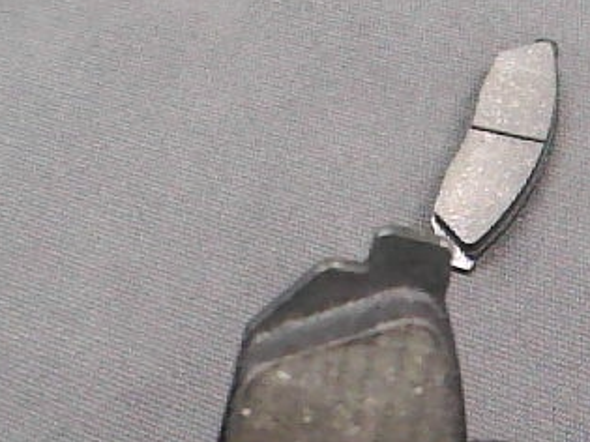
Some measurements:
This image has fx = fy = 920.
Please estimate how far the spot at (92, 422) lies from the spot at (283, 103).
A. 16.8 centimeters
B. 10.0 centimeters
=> A
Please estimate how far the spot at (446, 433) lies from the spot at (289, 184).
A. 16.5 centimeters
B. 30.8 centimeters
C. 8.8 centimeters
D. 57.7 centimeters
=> B
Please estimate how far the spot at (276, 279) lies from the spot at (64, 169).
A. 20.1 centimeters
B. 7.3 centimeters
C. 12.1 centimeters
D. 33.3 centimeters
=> C
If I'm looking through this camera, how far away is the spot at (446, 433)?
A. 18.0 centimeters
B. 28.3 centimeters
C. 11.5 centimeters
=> C
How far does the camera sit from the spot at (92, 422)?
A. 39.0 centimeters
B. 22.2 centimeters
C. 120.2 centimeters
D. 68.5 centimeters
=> A
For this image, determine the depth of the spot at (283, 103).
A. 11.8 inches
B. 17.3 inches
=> B
